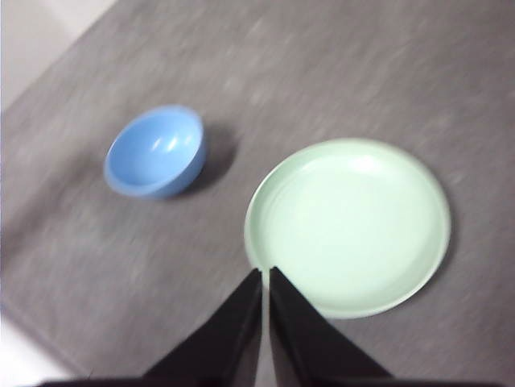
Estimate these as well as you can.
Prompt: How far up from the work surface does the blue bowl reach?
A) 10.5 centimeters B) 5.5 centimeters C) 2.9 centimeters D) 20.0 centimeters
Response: B

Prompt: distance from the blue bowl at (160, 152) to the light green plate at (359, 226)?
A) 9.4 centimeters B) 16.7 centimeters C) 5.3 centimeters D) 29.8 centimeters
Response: D

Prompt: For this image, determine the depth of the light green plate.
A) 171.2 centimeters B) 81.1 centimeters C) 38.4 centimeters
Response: C

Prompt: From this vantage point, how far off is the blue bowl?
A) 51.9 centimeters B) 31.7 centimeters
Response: A

